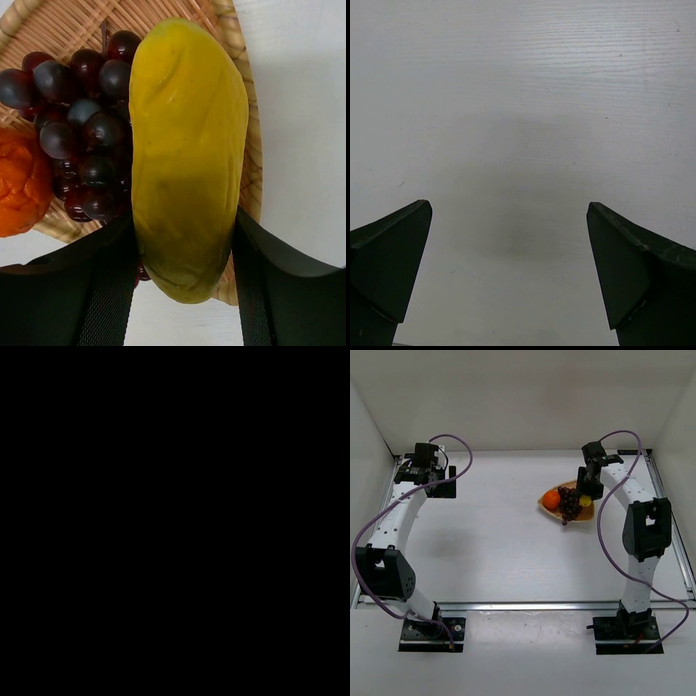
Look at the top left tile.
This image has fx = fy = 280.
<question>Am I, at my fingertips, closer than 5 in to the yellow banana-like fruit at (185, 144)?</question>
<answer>Yep</answer>
